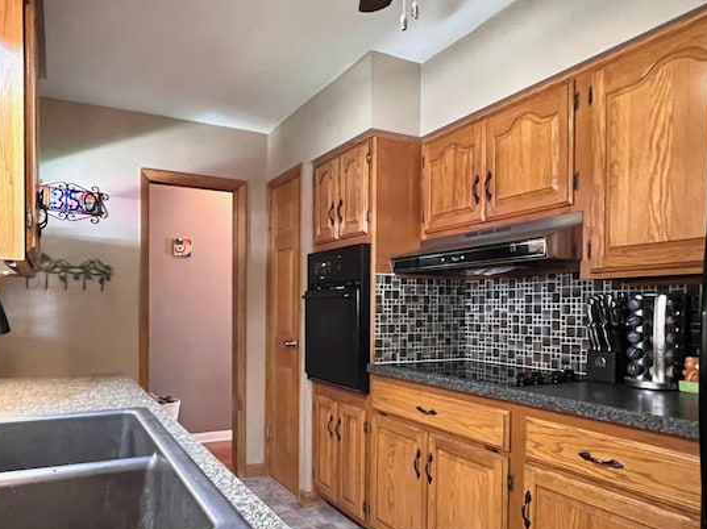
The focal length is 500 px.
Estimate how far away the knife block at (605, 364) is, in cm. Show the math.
Opposite edges: (586, 368), (624, 368)
Actual span ≈ 14.4 cm
Span in pixels = 624 − 586 = 38 px
Depth = focal length × actual span / span in pixels = 500 × 14.4 / 38 = 189.5 cm
